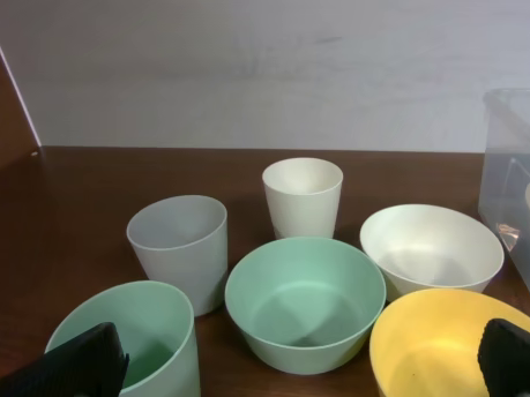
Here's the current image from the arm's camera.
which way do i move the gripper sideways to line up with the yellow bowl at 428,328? right
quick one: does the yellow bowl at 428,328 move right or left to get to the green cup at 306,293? left
